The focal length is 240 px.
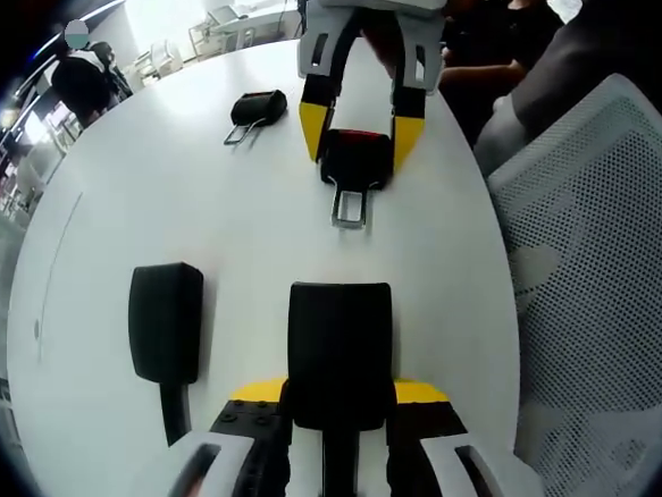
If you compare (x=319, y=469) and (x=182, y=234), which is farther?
(x=182, y=234)

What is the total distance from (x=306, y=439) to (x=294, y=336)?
0.066 m

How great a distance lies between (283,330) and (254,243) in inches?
2.38

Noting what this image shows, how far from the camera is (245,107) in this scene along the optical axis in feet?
0.660

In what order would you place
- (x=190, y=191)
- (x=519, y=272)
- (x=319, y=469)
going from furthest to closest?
(x=190, y=191) → (x=519, y=272) → (x=319, y=469)

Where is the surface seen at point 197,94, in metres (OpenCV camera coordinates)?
(-0.206, -0.240, 0.272)

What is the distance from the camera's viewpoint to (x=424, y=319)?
5.07 inches

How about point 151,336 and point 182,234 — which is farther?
point 182,234

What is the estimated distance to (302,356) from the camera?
0.098 meters

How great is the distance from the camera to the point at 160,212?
0.564 feet

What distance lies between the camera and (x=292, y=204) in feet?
0.543

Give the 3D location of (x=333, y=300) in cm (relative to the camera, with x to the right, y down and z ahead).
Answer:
(0.1, 2.3, 10.6)

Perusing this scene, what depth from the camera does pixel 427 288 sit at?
0.137 metres

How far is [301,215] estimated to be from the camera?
0.531ft

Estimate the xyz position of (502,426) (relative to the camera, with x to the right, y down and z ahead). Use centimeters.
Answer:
(11.1, 11.3, 9.3)

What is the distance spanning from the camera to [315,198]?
6.59 inches

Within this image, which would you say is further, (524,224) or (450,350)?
(524,224)

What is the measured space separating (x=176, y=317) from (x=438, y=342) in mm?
151

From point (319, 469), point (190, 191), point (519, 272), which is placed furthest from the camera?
point (190, 191)

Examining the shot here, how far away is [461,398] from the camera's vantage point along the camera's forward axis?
0.348 ft

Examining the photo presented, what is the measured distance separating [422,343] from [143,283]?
0.557 ft

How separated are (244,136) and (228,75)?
8.70 inches

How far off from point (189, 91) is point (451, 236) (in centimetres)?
43.2
